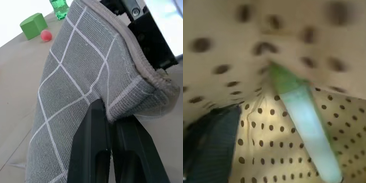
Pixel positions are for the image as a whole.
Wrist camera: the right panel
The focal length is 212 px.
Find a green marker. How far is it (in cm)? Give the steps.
Location: (306, 123)
Edge pixels: (296, 128), (319, 116)
Apparent span = √((319 - 296)² + (128 - 116)²) = 26 px
Actual span ≈ 1.6 cm
Depth = focal length × actual span / apparent span = 212 × 1.6 / 26 = 13.0 cm
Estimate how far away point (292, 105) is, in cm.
11.9
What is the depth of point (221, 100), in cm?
8.1
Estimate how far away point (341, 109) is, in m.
0.132
